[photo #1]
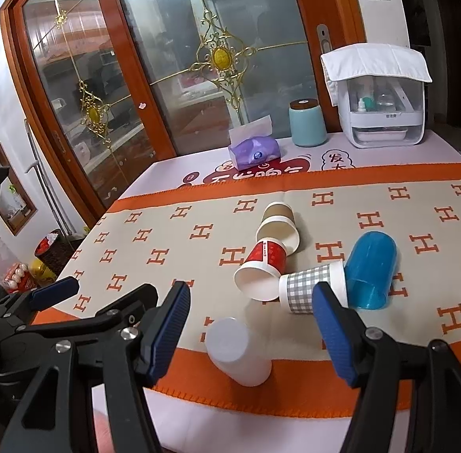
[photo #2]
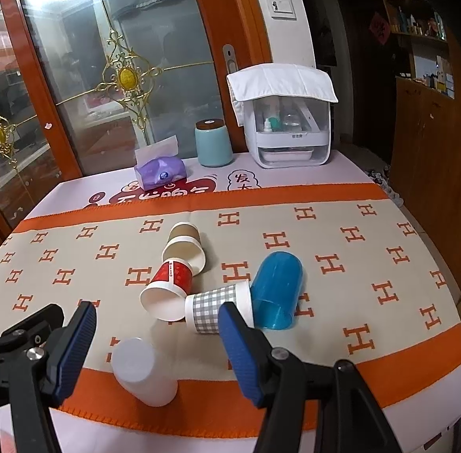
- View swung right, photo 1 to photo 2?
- Yes.
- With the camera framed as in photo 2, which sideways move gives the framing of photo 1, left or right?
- Left.
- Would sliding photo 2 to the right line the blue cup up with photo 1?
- Yes.
